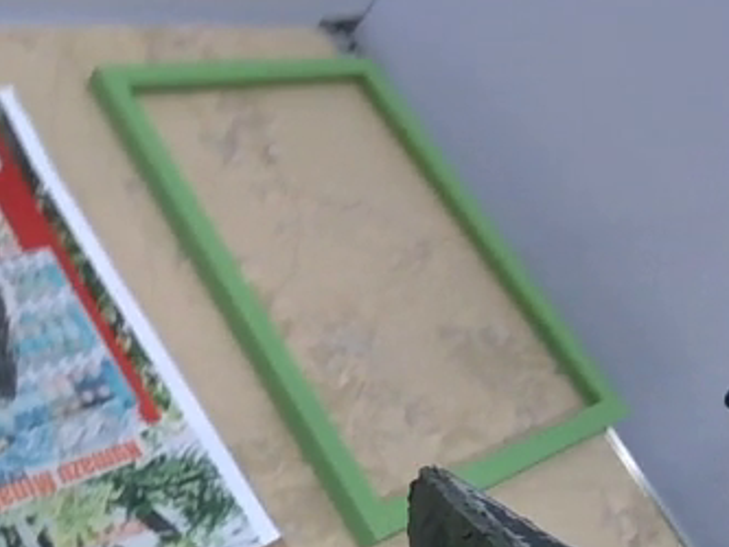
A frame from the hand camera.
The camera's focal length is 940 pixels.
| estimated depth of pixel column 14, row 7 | 30.0 in |
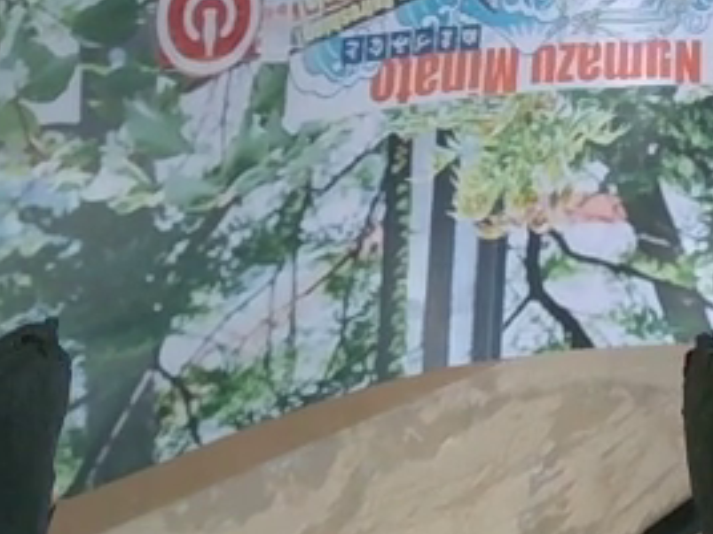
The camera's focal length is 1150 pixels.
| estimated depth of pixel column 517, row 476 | 16.9 in |
